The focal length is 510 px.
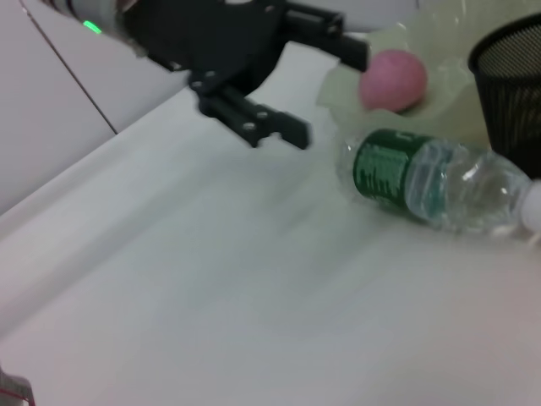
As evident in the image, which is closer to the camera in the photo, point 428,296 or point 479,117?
point 428,296

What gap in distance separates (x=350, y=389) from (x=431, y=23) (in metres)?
0.390

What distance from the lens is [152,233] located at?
55.8 cm

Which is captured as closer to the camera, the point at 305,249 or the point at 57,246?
the point at 305,249

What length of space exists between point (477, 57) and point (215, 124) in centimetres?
44.1

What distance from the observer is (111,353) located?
1.416ft

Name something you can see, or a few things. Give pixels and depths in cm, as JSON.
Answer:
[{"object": "pink peach", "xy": [393, 78], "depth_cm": 47.1}]

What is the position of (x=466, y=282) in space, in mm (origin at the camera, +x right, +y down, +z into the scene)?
(122, 50, 331)

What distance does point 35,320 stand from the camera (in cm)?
52.4

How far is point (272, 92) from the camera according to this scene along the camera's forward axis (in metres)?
0.716

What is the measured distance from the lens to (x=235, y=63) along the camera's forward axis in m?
0.310

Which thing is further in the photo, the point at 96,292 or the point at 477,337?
the point at 96,292

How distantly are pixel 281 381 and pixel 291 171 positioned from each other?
9.79 inches

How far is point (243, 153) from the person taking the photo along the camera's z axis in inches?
24.08

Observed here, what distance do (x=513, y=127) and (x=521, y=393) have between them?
0.159 meters

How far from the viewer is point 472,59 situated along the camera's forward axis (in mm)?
328

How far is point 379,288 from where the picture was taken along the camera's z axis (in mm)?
359

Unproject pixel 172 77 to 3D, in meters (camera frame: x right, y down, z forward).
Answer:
(-0.182, -0.224, 0.907)
